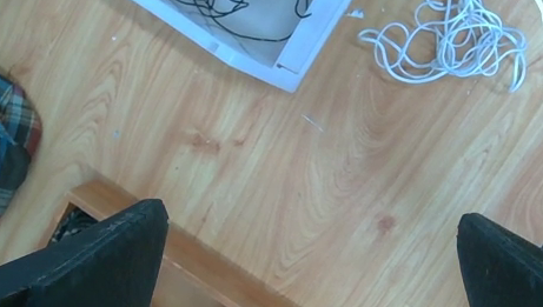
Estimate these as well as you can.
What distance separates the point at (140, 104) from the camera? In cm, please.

45.1 cm

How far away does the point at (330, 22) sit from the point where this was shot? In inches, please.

14.6 in

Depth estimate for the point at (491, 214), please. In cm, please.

40.0 cm

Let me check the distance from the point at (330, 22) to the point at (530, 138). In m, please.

0.181 m

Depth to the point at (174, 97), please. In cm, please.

44.3 cm

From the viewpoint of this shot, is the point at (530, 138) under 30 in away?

yes

